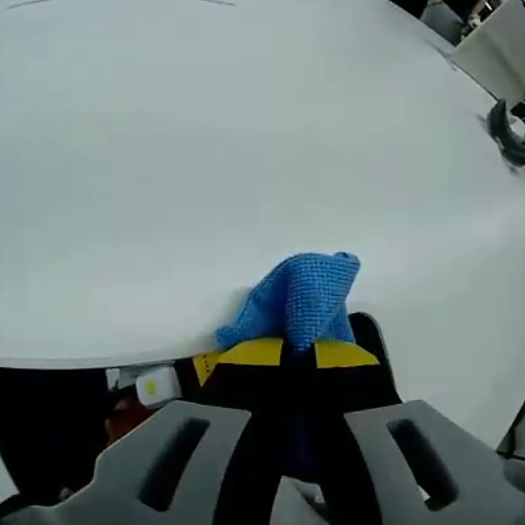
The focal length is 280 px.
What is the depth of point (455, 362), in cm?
18.7
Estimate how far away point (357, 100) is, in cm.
26.7
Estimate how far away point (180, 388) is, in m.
0.102
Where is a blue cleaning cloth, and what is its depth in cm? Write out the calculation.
Pixel: (296, 301)
Edge pixels: (285, 338), (290, 256)
Apparent size = √((290 - 285)² + (338 - 256)²) = 82 px
True size ≈ 3.7 cm
Depth = focal length · true size / apparent size = 280 · 3.7 / 82 = 12.6 cm
